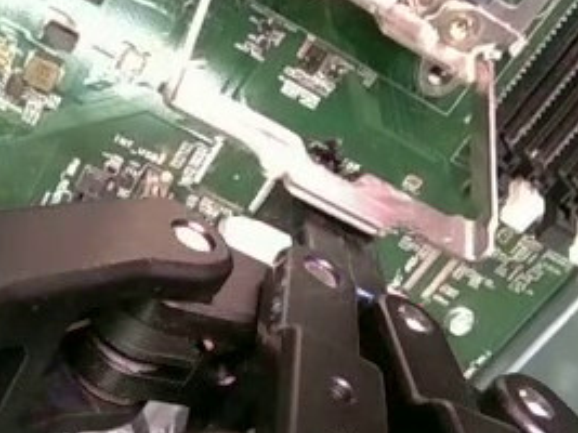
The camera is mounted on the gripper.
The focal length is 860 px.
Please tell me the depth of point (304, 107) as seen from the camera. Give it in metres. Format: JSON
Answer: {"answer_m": 0.199}
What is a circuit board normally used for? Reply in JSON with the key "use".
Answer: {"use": "holding and connecting electronic components"}
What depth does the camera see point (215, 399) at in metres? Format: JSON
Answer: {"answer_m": 0.115}
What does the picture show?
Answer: A black robotic gripper is at a bent metal bar over a green circuit board, with black slots along the right side.
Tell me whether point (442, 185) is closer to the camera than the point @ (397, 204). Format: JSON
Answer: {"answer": false}
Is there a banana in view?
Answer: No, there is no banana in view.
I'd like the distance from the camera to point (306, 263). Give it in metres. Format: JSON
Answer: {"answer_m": 0.129}
